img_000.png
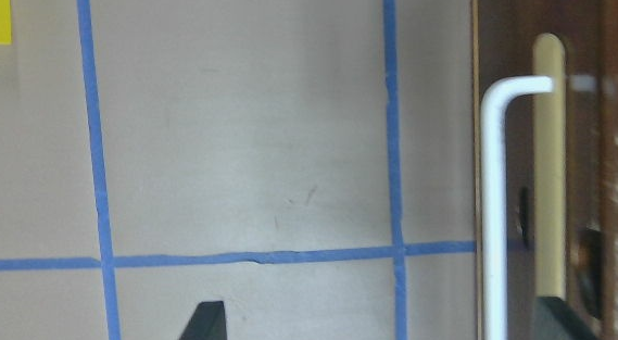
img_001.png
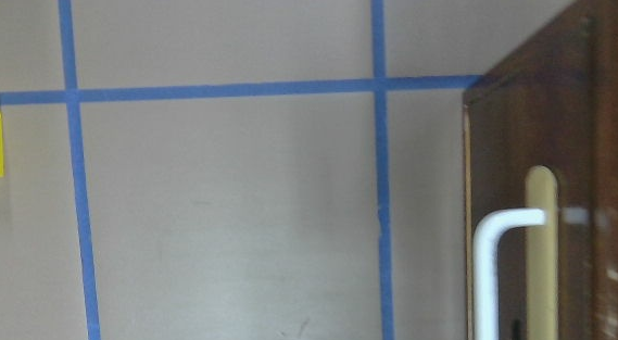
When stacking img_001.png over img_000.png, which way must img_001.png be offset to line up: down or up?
up
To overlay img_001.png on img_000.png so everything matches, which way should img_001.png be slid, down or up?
up
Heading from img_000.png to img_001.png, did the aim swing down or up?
up
